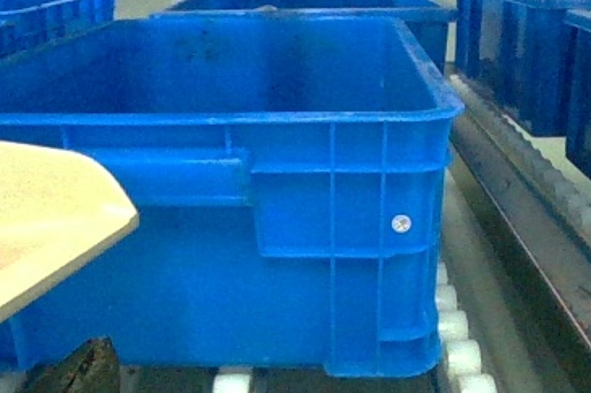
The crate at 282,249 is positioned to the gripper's left.
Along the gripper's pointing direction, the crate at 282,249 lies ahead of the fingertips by 215 mm.
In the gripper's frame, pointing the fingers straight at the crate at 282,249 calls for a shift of 31 mm to the left and 120 mm down.
